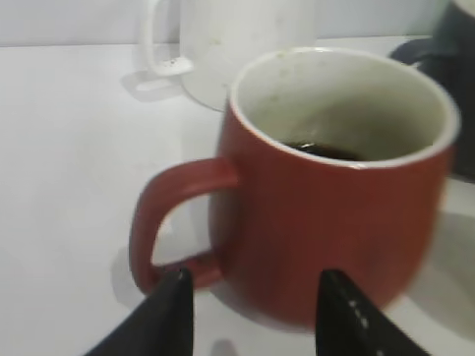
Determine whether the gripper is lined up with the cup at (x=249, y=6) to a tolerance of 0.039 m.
nope
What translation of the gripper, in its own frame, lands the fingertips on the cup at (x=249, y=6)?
0.001 m to the left, 0.067 m up, 0.189 m forward
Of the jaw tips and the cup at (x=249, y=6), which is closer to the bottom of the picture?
the jaw tips
